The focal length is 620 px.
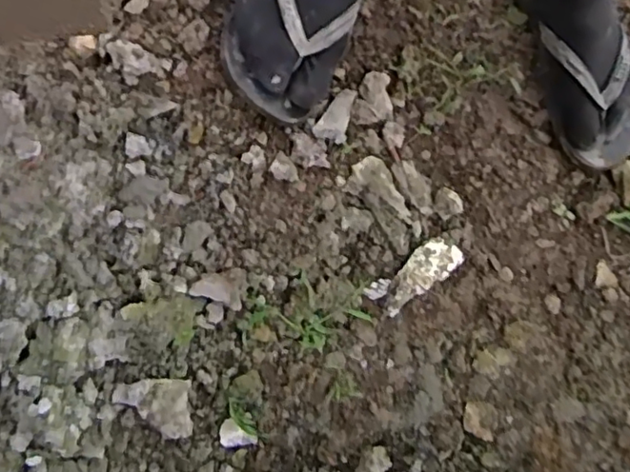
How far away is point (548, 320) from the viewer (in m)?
0.604

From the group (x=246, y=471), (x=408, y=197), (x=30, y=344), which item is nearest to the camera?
(x=30, y=344)

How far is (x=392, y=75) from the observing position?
639 mm

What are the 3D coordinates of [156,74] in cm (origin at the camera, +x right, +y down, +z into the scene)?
(-13.8, -14.1, 53.9)

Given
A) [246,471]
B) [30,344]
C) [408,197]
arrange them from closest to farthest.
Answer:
[30,344] < [246,471] < [408,197]

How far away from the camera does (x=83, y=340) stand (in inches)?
19.80

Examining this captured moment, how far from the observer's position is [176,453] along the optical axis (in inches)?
20.67

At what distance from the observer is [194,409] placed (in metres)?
0.532

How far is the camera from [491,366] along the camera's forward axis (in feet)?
1.917

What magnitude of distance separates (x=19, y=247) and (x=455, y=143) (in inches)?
16.58

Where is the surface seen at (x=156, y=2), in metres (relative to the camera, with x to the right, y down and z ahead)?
(-0.140, -0.207, 0.546)

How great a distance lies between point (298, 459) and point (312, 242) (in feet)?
0.639

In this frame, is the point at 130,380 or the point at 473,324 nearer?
the point at 130,380

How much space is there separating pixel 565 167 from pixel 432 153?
0.145 meters

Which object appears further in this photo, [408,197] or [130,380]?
[408,197]

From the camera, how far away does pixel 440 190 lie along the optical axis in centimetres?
61.6

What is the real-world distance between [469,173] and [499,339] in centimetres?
16.9

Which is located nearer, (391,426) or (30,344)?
(30,344)

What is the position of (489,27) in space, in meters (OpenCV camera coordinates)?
(0.190, -0.228, 0.672)

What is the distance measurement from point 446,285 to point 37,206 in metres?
0.367

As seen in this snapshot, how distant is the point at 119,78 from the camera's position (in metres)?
0.526

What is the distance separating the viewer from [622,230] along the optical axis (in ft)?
2.125

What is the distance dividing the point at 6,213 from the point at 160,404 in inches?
7.74
